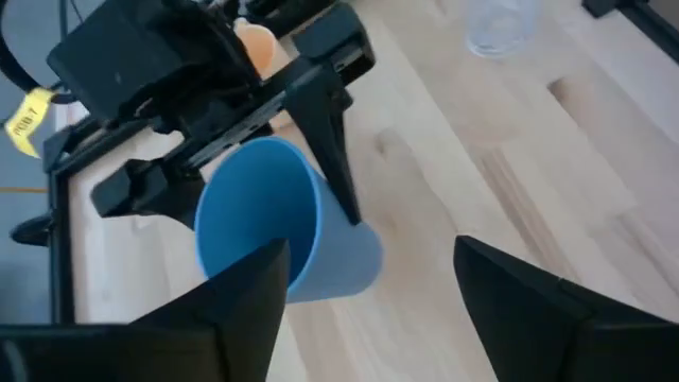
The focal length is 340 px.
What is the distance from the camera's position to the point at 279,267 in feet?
0.302

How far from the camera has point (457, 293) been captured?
0.999ft

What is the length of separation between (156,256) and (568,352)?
0.472 m

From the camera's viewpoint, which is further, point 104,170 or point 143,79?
point 104,170

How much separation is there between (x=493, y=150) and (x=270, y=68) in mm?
233

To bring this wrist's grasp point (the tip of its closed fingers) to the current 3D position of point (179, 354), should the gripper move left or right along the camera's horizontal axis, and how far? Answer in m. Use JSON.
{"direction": "left", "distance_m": 0.033}

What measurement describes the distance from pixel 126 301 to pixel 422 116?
1.407ft

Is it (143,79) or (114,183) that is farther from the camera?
(114,183)

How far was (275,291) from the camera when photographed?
0.089 m

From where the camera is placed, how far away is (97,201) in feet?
0.641

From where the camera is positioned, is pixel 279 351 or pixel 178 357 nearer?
pixel 178 357

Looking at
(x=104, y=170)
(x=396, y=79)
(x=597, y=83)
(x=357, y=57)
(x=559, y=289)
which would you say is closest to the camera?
(x=559, y=289)

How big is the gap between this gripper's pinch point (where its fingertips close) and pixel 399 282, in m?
0.229

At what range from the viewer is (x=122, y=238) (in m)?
0.469

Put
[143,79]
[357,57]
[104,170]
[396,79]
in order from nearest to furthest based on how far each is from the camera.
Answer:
[143,79]
[357,57]
[396,79]
[104,170]

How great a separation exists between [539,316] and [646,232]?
0.937ft

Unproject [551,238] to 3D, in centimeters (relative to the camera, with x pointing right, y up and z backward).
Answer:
(17.9, -3.8, -29.1)

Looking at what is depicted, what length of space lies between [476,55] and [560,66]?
8.0cm

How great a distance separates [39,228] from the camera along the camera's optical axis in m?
0.497

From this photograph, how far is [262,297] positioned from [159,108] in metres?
0.144

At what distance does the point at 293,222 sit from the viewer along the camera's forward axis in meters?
0.230

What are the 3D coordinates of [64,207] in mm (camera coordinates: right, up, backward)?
(-423, -21, -518)

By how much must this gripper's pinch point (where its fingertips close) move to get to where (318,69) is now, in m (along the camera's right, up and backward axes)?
(-0.022, 0.081, -0.061)

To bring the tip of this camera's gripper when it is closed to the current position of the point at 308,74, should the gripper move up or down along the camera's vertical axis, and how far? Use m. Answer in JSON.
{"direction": "up", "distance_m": 0.081}

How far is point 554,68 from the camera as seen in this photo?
33.0 cm

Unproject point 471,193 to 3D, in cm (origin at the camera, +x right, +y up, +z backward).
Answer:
(12.3, 0.0, -32.5)

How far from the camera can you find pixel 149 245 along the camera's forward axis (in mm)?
448
